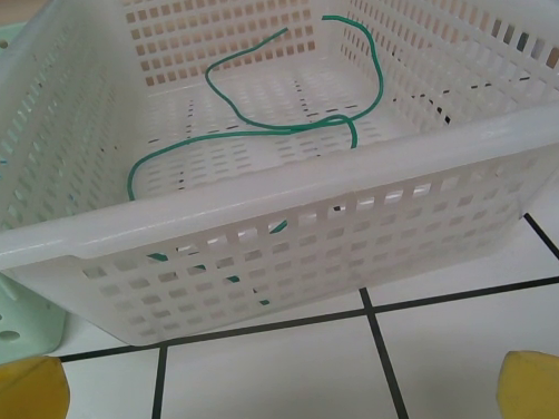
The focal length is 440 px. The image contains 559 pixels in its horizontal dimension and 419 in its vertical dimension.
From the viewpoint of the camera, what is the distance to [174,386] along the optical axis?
0.191m

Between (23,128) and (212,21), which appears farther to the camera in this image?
(212,21)

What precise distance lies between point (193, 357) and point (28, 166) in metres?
0.115

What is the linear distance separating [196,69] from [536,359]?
393 mm

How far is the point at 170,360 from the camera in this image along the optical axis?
20.1 cm

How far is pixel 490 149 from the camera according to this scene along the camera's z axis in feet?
0.420

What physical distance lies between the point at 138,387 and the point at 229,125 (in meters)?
0.222

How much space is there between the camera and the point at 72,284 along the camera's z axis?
14.8 centimetres

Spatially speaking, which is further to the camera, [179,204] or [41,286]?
[41,286]

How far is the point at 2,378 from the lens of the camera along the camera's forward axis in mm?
78

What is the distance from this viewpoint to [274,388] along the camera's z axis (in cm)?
18.5

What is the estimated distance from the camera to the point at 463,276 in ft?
0.712

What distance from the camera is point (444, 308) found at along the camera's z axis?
0.205 m

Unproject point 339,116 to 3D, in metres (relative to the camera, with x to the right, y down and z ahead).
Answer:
(0.046, -0.072, 0.342)

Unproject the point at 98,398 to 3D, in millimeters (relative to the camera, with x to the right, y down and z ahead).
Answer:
(-80, 84, 191)

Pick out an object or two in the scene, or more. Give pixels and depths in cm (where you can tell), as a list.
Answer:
- white basket [249,207]: 11.8 cm
- green cable [284,128]

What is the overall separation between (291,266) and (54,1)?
11.65 inches

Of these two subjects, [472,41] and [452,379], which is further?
[472,41]
